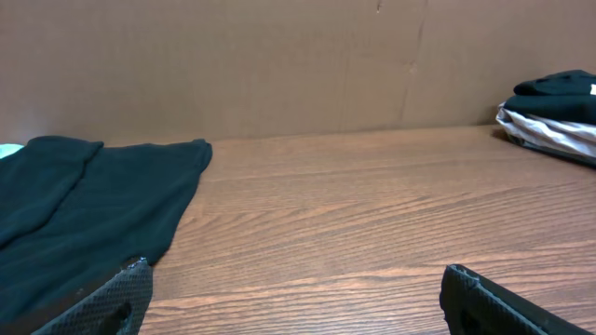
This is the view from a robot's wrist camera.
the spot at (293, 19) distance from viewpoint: 51.3 centimetres
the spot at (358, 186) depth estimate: 46.6 centimetres
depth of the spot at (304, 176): 48.8 centimetres
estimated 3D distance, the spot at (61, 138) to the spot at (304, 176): 43.4 centimetres
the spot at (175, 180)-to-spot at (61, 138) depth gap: 8.5 centimetres
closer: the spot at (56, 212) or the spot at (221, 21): the spot at (56, 212)
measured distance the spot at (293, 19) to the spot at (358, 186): 30.3 centimetres
